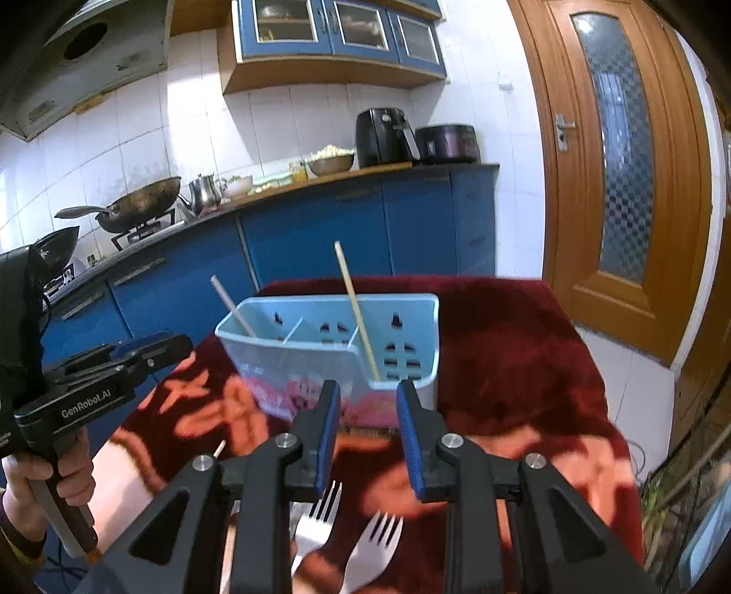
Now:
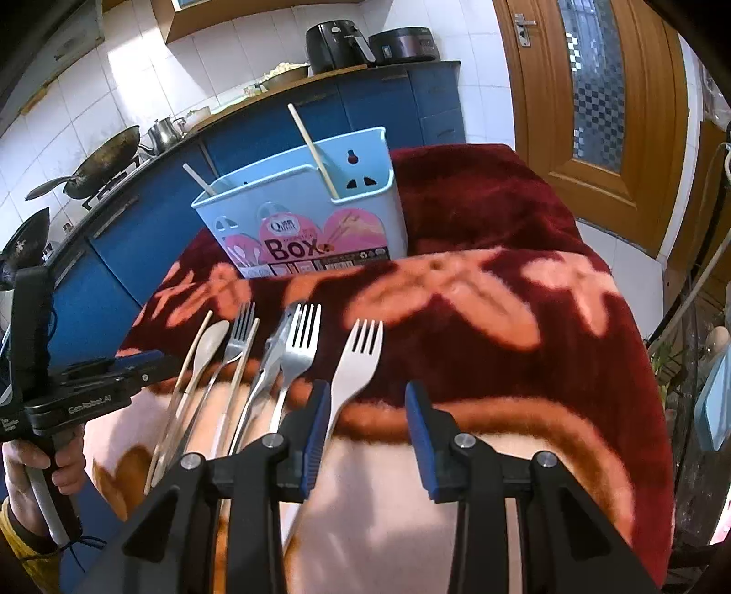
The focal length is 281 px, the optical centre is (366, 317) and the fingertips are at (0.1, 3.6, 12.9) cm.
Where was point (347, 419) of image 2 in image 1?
out of view
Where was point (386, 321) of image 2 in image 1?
[405, 515]
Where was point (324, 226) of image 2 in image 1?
[357, 403]
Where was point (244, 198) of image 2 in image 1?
[275, 354]
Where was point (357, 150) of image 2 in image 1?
[403, 316]
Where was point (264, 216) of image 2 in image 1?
[293, 374]
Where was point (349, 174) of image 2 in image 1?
[389, 336]
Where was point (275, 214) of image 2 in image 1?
[306, 377]
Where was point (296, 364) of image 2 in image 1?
[311, 538]
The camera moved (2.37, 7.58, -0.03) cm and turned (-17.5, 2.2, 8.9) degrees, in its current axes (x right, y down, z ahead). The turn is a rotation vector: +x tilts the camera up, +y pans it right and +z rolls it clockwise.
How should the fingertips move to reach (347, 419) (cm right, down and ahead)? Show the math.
Match in image 1: out of view, so can't triangulate
Depth ≈ 15.5 cm
Right of the camera ≈ -1.1 cm
Down from the camera ≈ 5.9 cm
From the fingertips = (right, down, depth) - fingertips = (-1.1, 5.9, 15.5) - (0.1, 3.6, 12.9) = (-1.2, 2.3, 2.6) cm
Would the fingertips close on that exact spot? no
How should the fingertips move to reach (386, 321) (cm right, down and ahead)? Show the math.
Match in image 1: (405, 515)
Lens distortion: too large to triangulate
Depth ≈ 19.6 cm
Right of the camera = (x - centre x) × depth / focal length = (386 - 366) × 19.6 / 281 = 1.4 cm
Down from the camera = (y - centre y) × depth / focal length = (321 - 317) × 19.6 / 281 = 0.3 cm
From the fingertips = (right, down, depth) - fingertips = (1.4, 0.3, 19.6) - (0.1, 3.6, 12.9) = (1.3, -3.3, 6.7) cm
Would the fingertips close on that exact spot? no
